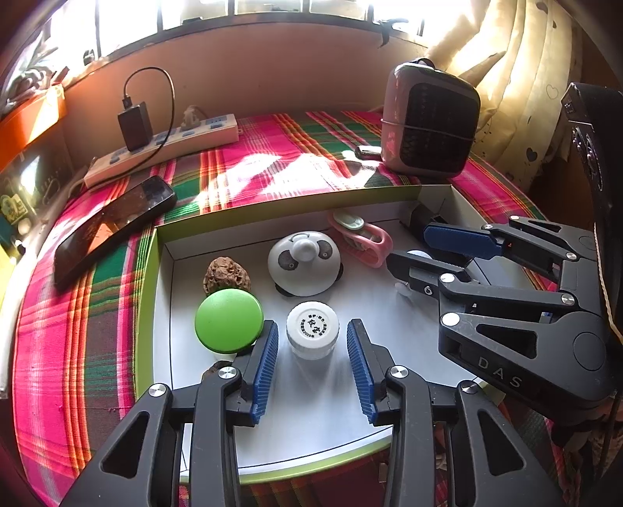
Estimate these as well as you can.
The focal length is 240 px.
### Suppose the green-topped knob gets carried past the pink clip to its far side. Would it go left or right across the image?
right

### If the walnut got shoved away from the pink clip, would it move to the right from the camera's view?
no

